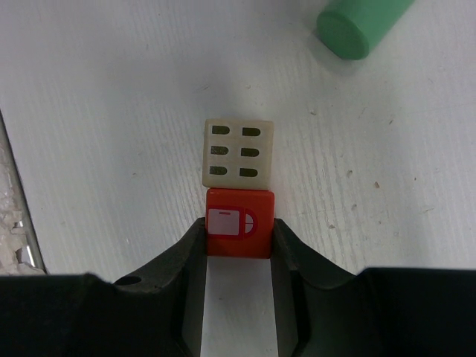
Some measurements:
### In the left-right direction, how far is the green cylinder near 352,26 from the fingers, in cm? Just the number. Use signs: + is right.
4.7

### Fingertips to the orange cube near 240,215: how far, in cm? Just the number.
2.7

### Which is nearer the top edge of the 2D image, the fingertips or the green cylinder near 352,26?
the green cylinder near 352,26

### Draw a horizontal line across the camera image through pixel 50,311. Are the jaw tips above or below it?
above

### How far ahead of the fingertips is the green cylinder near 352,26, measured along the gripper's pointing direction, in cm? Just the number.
4.5

